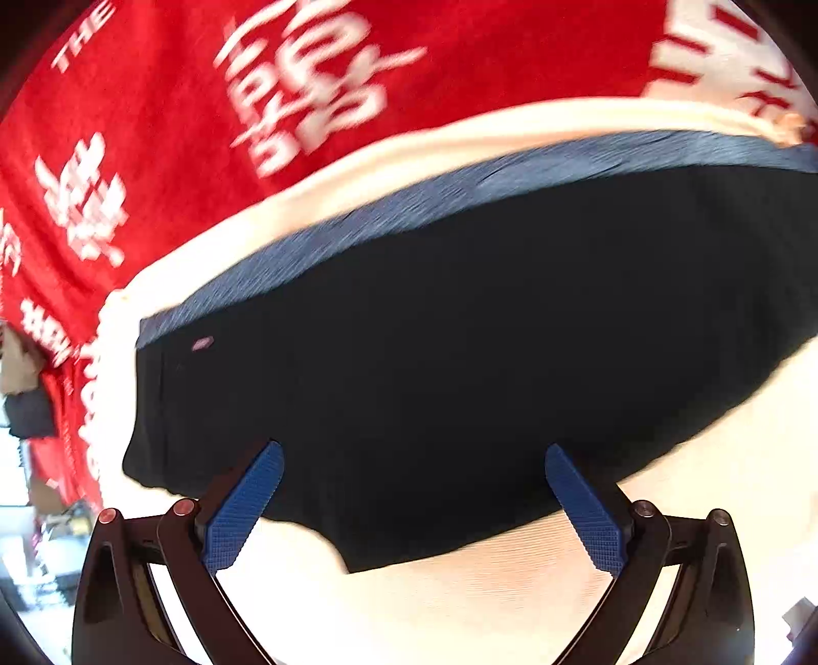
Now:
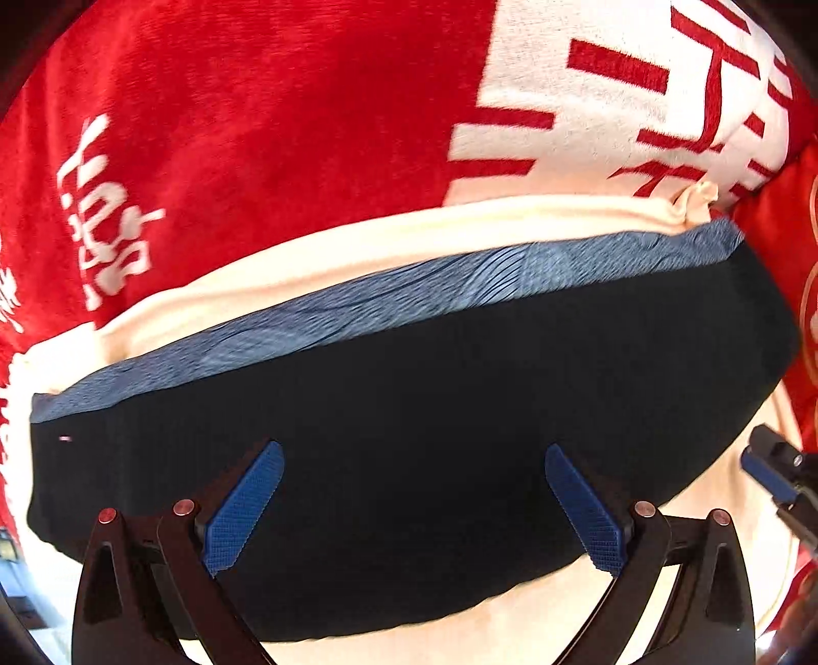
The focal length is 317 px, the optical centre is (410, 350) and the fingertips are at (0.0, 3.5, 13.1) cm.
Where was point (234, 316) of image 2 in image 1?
[492, 157]
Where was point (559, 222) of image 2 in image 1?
[713, 122]
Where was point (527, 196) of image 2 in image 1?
[694, 102]
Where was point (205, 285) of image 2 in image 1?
[453, 131]
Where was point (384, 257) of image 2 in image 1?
[614, 126]
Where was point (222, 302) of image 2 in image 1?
[465, 151]
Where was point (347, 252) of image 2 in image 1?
[590, 117]
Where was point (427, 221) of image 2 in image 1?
[641, 107]
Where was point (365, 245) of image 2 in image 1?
[599, 115]
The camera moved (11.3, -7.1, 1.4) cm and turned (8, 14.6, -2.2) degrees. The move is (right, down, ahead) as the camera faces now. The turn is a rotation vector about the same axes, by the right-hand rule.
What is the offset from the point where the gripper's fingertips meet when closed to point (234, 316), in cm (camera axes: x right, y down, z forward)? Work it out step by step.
Match in image 1: (492, 157)
Lens distortion: too large to triangulate
Depth by eye ≈ 15.5 cm
Right of the camera ≈ -9.7 cm
Down from the camera ≈ -1.9 cm
Offset = (right, down, depth) - fingertips = (-9.7, -1.9, 15.5) - (0.0, 3.5, 13.1) = (-9.7, -5.4, 2.4) cm
Between the fingers? no
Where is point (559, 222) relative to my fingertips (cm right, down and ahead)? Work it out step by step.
Match in image 1: (713, 122)
Lens distortion: too large to triangulate
Depth by eye ≈ 15.3 cm
Right of the camera ≈ 8.4 cm
Down from the camera ≈ -7.2 cm
Offset = (right, down, depth) - fingertips = (8.4, -7.2, 15.3) - (0.0, 3.5, 13.1) = (8.4, -10.7, 2.2) cm
Between the fingers? no
